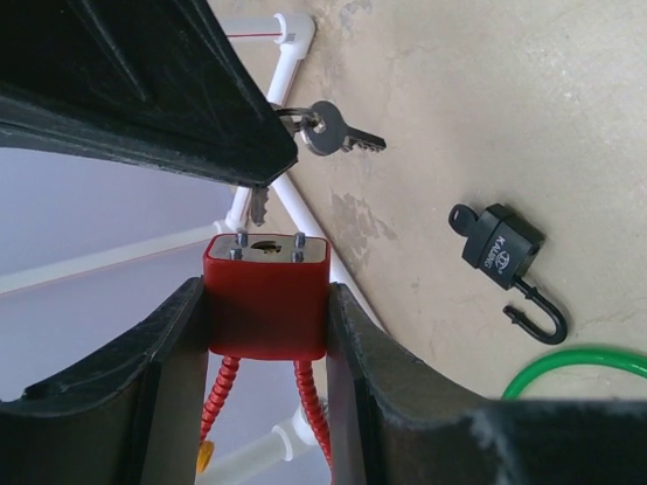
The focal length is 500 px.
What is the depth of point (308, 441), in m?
0.456
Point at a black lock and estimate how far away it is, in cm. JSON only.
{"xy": [503, 244], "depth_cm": 39.7}
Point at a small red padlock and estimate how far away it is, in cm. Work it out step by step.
Position in the image: (265, 269)
Edges: (264, 359), (267, 235)
Span in pixels = √((267 - 264)² + (359 - 235)²) = 124 px
Actual span ≈ 3.3 cm
Depth = focal length × actual span / span in pixels = 500 × 3.3 / 124 = 13.3 cm
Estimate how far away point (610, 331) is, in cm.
36.3
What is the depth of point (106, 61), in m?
0.111
